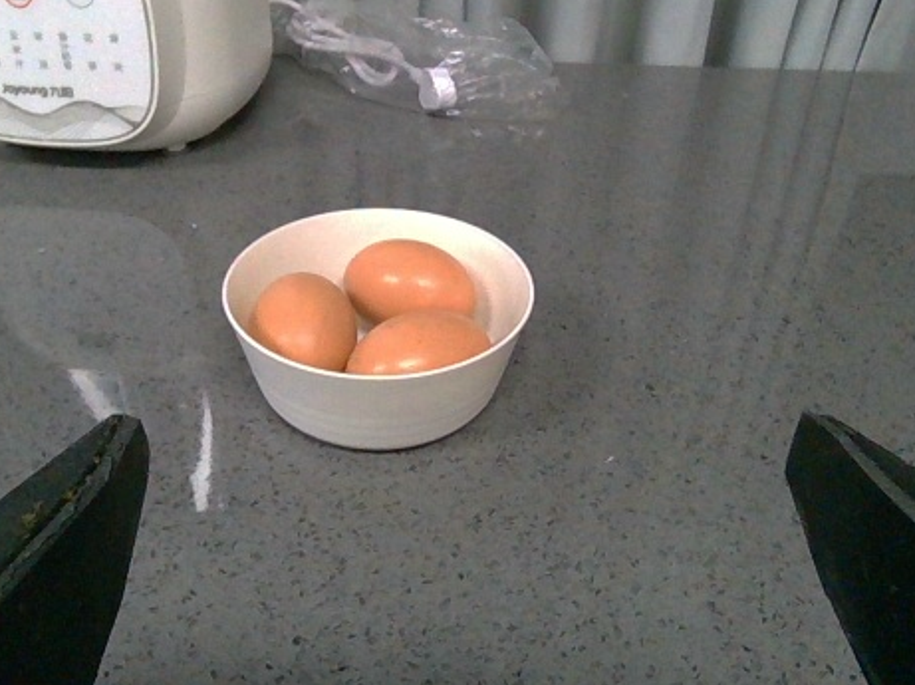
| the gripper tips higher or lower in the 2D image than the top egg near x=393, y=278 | lower |
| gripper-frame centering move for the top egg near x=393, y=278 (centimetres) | left: 1, down: 10 |
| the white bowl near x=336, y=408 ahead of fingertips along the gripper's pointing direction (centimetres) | 13 |
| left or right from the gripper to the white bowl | left |
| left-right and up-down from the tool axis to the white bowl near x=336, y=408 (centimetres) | left: 3, down: 11 |
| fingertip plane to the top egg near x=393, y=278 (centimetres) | 20 |
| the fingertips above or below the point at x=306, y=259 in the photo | below |
